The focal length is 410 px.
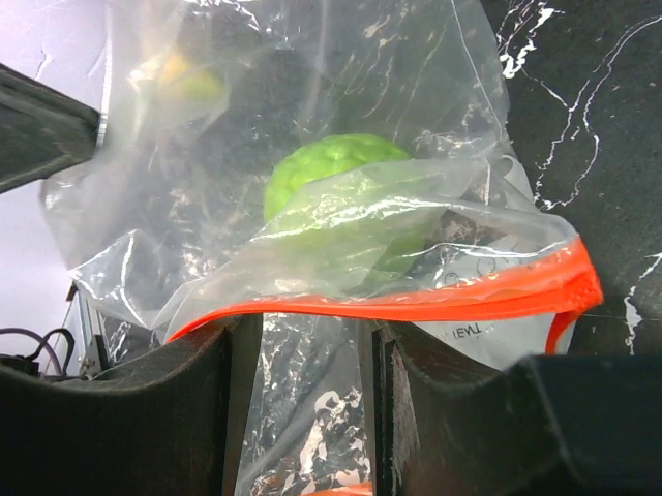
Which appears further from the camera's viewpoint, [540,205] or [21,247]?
[21,247]

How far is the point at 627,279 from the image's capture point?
0.134 m

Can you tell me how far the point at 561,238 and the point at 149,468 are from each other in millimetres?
146

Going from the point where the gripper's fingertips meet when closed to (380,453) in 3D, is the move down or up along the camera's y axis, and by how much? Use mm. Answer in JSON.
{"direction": "down", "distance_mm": 38}

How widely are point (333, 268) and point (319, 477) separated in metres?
0.130

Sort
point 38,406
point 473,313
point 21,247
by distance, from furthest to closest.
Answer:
point 21,247 → point 473,313 → point 38,406

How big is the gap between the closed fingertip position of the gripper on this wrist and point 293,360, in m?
0.111

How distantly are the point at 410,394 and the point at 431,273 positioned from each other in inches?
4.03

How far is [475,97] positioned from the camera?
0.193 meters

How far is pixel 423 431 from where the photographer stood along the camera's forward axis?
0.203 ft

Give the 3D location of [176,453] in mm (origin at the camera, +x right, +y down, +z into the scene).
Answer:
(-28, 36, 71)

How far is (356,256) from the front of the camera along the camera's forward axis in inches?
5.80

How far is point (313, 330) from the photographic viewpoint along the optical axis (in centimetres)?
24.0

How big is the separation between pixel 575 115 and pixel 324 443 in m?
0.193

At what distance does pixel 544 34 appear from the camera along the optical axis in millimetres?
176

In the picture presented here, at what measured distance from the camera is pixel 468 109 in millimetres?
195

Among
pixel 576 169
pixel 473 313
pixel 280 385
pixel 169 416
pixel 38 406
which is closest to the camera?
pixel 38 406

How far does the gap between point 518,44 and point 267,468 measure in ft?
0.863

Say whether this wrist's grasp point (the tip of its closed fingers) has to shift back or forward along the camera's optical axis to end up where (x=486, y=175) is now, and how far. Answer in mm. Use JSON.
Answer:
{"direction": "forward", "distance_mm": 23}

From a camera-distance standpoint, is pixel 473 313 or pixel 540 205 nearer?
pixel 473 313

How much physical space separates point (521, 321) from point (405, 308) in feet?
0.217

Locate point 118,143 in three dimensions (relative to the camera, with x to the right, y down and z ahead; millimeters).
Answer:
(-81, -41, 153)

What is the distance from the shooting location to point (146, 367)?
7.7cm

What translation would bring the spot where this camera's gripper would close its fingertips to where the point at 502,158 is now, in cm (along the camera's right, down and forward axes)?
(8.2, -5.7, 2.7)

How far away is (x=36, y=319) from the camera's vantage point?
714 millimetres

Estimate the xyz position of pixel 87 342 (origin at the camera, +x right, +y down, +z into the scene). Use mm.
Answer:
(-361, 134, 595)
